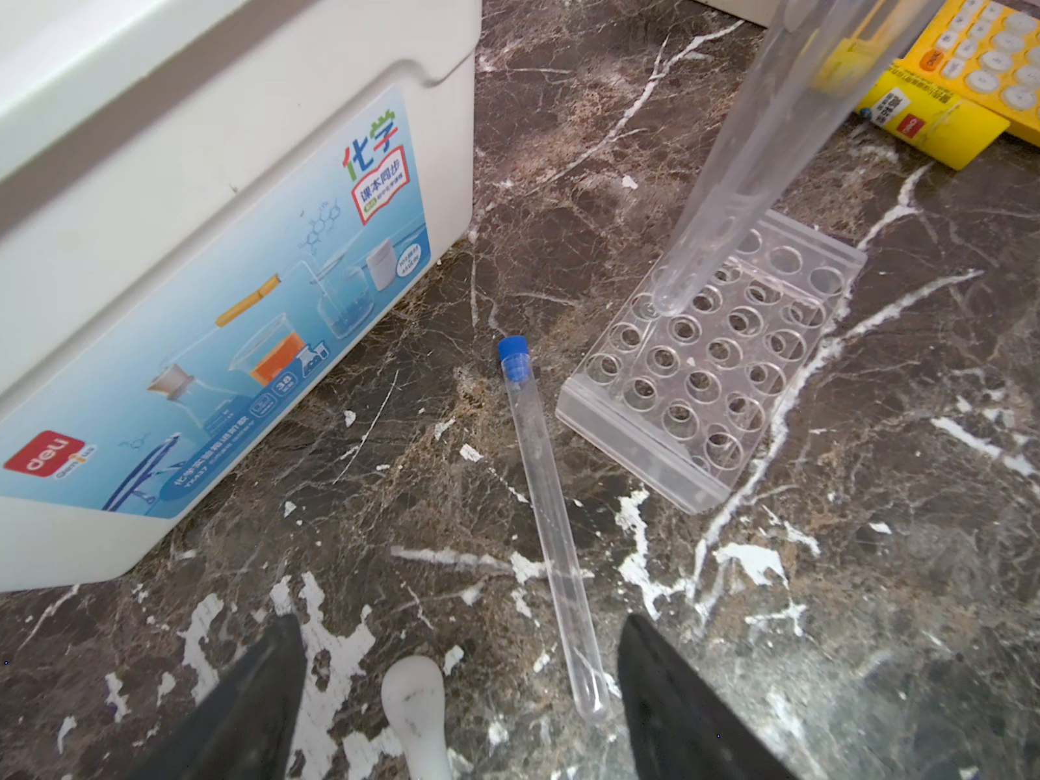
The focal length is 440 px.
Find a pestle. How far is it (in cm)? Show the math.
Location: (413, 702)
Edge pixels: (388, 721), (445, 716)
Size in the image = sqrt((445 - 388)**2 + (721 - 716)**2) = 57 px
True size ~ 2.1 cm
Distance = focal length * true size / size in the image = 440 * 2.1 / 57 = 16.2 cm
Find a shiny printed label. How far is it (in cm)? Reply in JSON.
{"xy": [199, 317], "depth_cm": 15.1}
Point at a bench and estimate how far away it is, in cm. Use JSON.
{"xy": [862, 539], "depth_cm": 18.9}
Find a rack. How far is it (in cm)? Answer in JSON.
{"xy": [720, 351], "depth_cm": 19.4}
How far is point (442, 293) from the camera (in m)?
0.260
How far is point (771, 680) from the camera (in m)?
0.175
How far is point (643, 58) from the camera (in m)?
0.314
